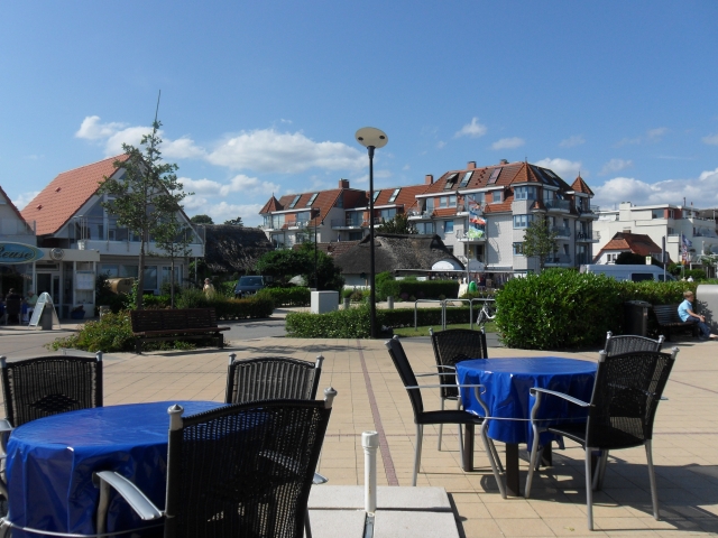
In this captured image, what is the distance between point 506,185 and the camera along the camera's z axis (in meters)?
69.3

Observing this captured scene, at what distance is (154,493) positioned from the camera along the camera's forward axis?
2945 mm

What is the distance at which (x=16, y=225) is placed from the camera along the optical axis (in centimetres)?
3400

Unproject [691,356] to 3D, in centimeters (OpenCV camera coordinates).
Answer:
(675, 179, 1425)

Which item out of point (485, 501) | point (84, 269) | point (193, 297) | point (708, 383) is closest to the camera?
point (485, 501)

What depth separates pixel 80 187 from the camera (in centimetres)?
3910

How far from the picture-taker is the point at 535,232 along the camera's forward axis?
6353 centimetres

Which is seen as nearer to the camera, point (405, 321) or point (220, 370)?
point (220, 370)

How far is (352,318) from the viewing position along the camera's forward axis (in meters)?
18.9

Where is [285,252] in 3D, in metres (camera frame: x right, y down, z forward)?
(-5.02, -1.11, 47.70)

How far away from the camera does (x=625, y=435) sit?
4827 millimetres

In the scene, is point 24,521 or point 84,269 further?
point 84,269

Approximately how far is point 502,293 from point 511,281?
35 centimetres

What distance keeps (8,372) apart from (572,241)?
73.3 metres

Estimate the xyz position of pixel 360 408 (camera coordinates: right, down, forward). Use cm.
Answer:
(2, 174, 869)

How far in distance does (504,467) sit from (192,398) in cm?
486

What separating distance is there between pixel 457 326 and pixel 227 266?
36839 mm

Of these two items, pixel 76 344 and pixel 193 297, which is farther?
pixel 193 297

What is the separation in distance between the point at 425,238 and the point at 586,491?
50224mm

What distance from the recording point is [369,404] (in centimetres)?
902

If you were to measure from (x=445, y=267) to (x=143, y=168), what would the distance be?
3043 cm

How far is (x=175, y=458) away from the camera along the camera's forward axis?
250cm

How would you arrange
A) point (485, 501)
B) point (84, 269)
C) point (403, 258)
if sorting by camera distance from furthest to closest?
point (403, 258)
point (84, 269)
point (485, 501)
